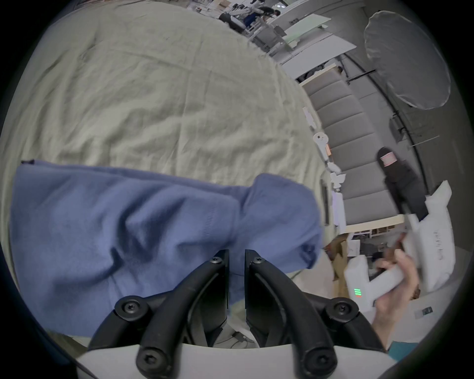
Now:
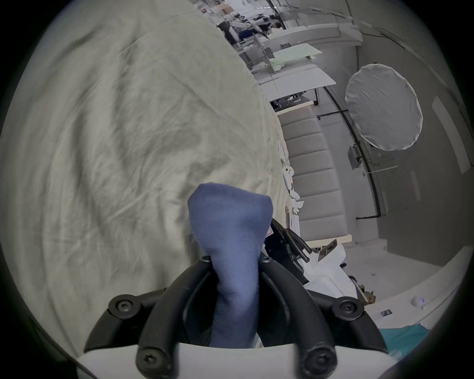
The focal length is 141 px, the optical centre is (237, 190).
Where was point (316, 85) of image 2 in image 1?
[336, 52]
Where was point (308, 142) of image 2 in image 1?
[341, 106]
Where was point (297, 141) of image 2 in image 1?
[328, 108]
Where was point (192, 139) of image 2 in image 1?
[140, 92]
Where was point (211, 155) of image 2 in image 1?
[167, 103]
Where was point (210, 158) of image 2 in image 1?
[165, 106]
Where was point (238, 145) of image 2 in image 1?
[224, 96]
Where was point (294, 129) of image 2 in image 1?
[322, 96]
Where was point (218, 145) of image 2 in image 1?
[183, 94]
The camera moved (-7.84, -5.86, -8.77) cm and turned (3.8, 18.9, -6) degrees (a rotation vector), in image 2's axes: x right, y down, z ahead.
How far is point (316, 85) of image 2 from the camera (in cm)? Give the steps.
In image 1: (336, 52)
Lens distortion: too large to triangulate
Depth ~ 190.9 cm
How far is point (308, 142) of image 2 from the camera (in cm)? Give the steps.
In image 1: (341, 106)
Lens distortion: too large to triangulate
Depth ~ 95.4 cm
